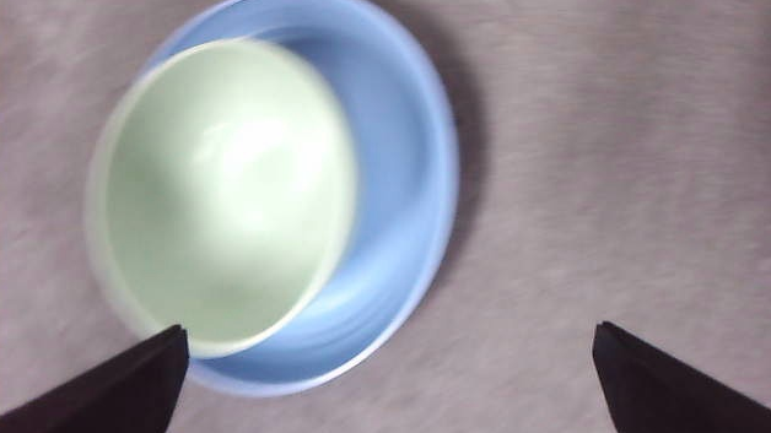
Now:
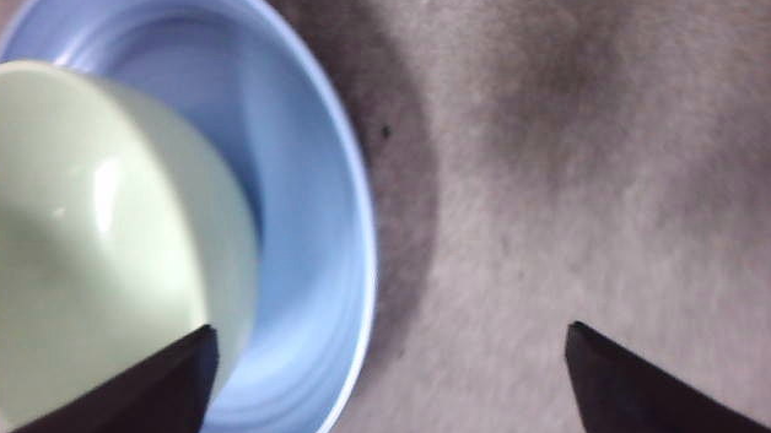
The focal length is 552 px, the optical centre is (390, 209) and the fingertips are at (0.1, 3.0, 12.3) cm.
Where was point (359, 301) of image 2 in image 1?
[426, 244]
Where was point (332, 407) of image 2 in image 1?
[387, 327]
